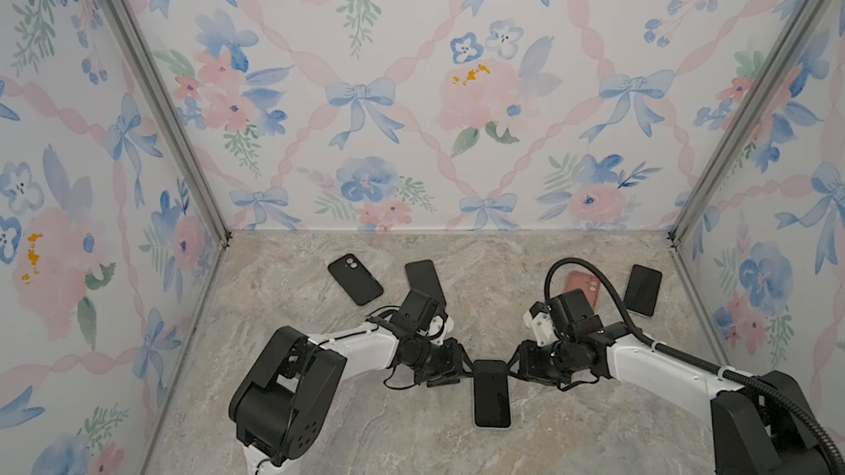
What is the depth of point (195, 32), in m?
0.88
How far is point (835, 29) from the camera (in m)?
0.80
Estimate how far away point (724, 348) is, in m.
1.08
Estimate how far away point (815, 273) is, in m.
0.84
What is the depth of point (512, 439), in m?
0.90
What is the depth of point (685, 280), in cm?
118.0
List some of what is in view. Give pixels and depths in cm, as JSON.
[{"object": "phone with pink edge", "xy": [417, 272], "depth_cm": 115.6}, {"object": "black phone", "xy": [640, 293], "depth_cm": 111.5}]
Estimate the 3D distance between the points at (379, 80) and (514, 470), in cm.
79.7
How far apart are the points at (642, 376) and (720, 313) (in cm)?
64.3
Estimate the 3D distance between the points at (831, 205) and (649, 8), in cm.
46.2
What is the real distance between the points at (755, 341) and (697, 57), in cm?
58.5
